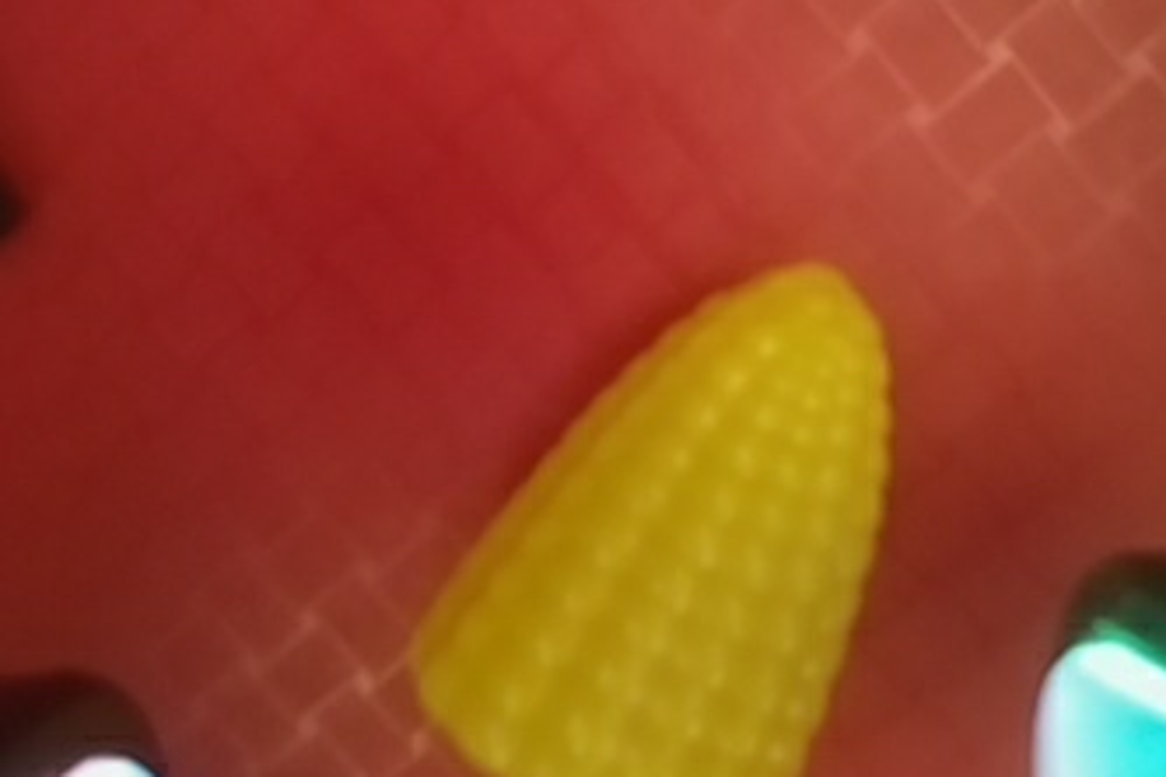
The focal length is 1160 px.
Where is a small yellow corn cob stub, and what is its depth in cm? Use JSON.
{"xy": [674, 568], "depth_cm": 7.9}
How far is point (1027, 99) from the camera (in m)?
0.10
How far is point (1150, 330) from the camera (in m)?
0.10
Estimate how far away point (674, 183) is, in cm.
10.1
